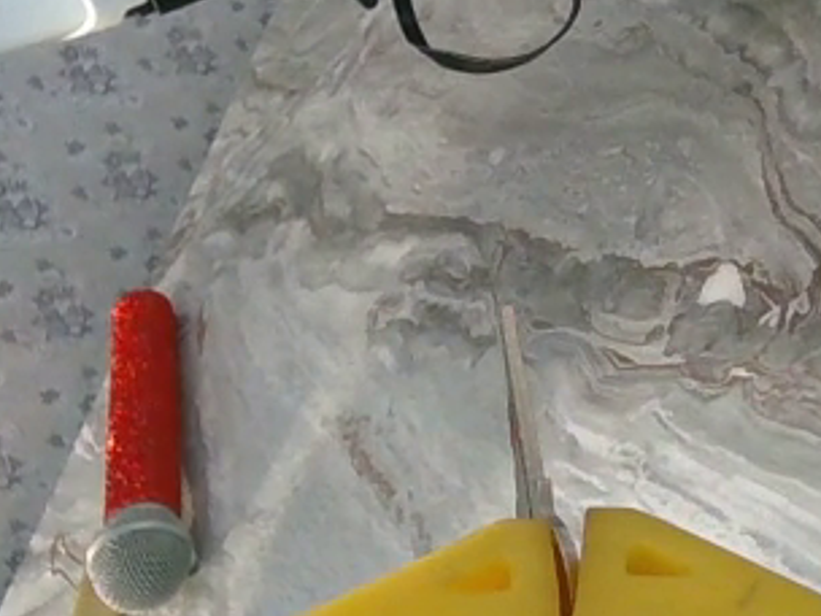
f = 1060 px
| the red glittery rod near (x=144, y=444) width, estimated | 3.9 cm |
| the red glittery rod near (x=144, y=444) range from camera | 59.3 cm |
